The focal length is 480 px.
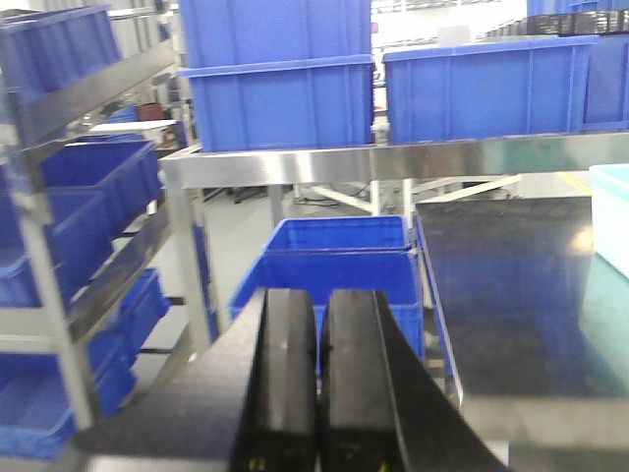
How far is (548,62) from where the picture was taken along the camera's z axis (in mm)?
826

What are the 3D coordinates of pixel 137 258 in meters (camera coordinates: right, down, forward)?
(-0.455, 0.120, 1.317)

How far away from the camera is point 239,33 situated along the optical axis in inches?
33.84

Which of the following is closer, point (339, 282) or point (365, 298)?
point (365, 298)

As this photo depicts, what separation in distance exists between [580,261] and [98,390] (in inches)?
43.90

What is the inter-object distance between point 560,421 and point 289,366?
35.6 centimetres

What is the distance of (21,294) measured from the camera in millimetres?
1052

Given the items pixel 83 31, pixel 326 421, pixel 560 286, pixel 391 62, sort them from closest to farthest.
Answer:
pixel 326 421 < pixel 560 286 < pixel 391 62 < pixel 83 31

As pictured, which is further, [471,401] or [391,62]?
[391,62]

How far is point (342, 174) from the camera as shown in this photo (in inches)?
34.52

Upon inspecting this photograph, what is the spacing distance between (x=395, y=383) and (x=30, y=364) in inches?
67.47

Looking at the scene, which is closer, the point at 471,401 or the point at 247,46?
the point at 471,401

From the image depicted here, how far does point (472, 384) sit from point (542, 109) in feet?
2.064

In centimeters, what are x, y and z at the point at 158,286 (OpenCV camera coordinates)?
(-49.1, 24.3, 162.8)

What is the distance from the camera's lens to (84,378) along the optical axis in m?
1.081

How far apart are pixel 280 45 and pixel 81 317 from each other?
0.713 meters

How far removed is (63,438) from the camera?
112.7cm

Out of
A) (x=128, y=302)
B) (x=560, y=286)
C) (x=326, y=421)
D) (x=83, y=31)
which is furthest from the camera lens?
(x=128, y=302)

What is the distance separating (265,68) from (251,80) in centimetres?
4.0

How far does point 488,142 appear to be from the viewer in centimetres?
82.5

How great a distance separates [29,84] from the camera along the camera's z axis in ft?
3.099

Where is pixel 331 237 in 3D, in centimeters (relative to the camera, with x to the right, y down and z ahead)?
(9.0, 8.2, 168.3)

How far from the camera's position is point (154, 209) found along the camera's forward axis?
147.7 centimetres
